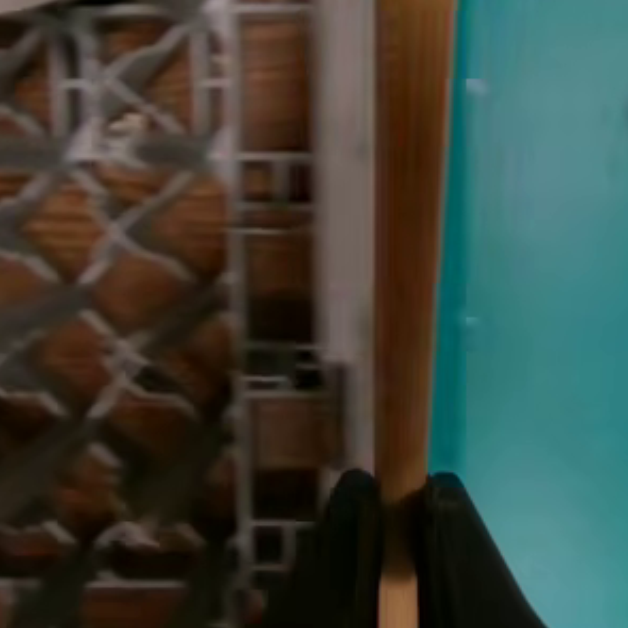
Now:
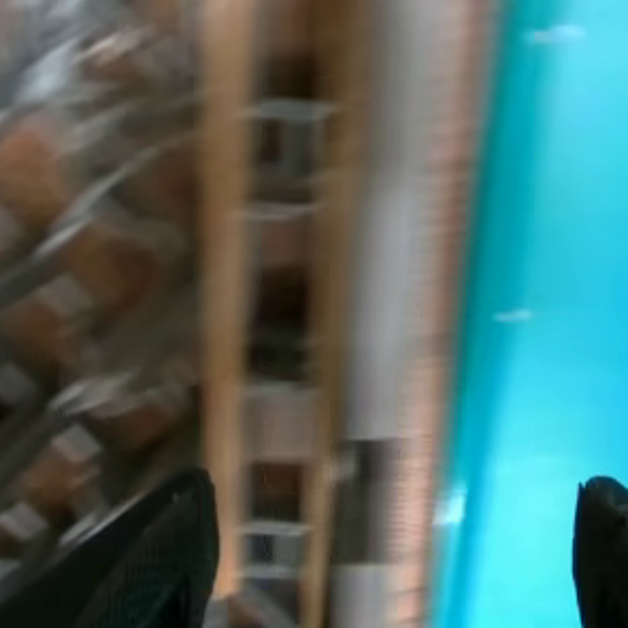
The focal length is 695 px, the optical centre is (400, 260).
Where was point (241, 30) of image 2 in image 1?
[230, 104]
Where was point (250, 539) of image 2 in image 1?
[257, 530]
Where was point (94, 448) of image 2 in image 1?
[118, 460]
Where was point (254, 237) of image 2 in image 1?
[247, 266]
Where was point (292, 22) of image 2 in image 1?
[269, 95]
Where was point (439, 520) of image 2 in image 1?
hidden
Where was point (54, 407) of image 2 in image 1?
[85, 423]
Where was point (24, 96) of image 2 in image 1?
[65, 165]
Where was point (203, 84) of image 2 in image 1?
[202, 146]
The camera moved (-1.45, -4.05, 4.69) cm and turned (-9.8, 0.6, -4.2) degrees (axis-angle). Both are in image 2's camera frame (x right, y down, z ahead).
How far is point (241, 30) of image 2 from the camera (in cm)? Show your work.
In image 1: (230, 104)
Lens distortion: small
Without the rotation = (230, 104) rotated by (9.8, -0.6, 4.2) degrees = (229, -41)
Parallax in y = -41 - 30 = -71 px
Pixels from centre = -41 - 260 = -301 px
Depth = (focal length * move down - pixels from centre * move ahead) / parallax = (695 * (-4.05) - (-301) * 4.69) / (-71) = (-2814.75 - (-1411.69)) / (-71) = -1403.06 / (-71) = 19.8 cm
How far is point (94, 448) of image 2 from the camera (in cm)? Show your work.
In image 1: (118, 460)
Lens distortion: small
Without the rotation = (118, 460) rotated by (9.8, -0.6, 4.2) degrees = (109, 316)
Parallax in y = 316 - 448 = -132 px
Pixels from centre = 316 - 260 = 56 px
Depth = (focal length * move down - pixels from centre * move ahead) / parallax = (695 * (-4.05) - 56 * 4.69) / (-132) = (-2814.75 - 262.64) / (-132) = -3077.39 / (-132) = 23.3 cm
